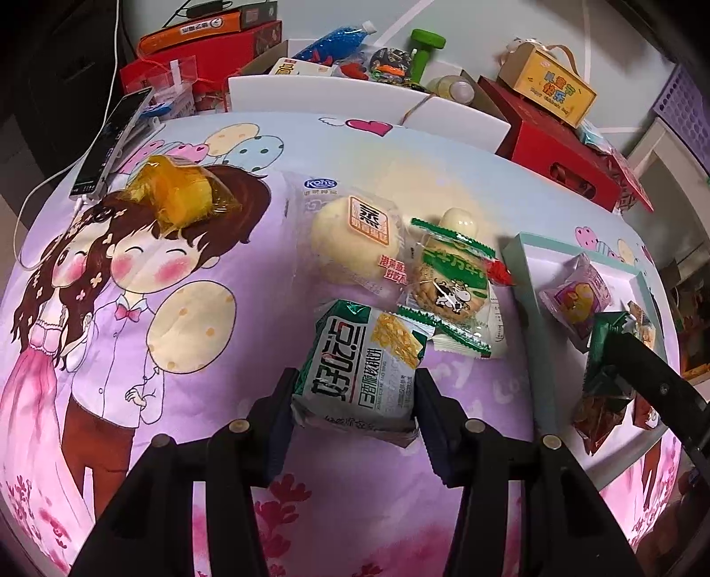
[INFO] the surface at [140, 388] vs the surface at [337, 404] closest: The surface at [337, 404].
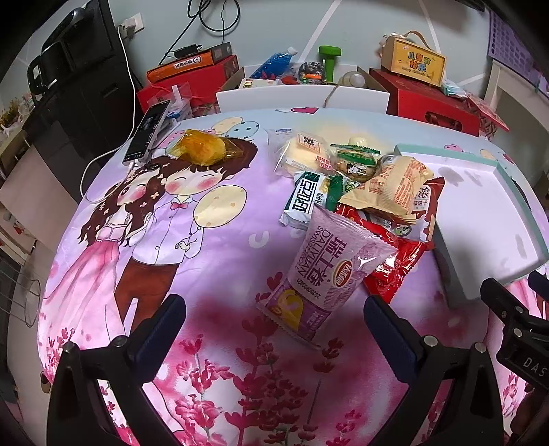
[INFO] the surface at [348, 247] vs the surface at [171, 227] closest: The surface at [348, 247].
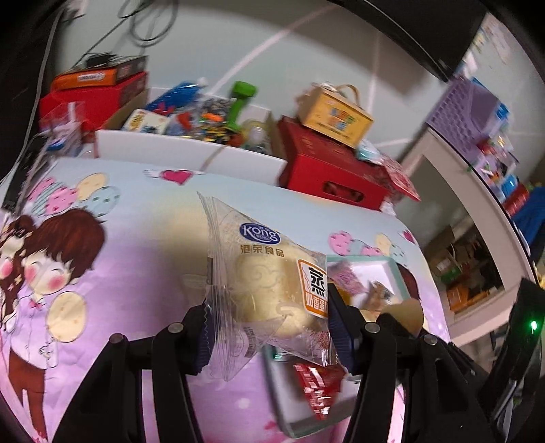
[INFO] the surface at [381, 186] vs the surface at [366, 380] closest: The surface at [366, 380].
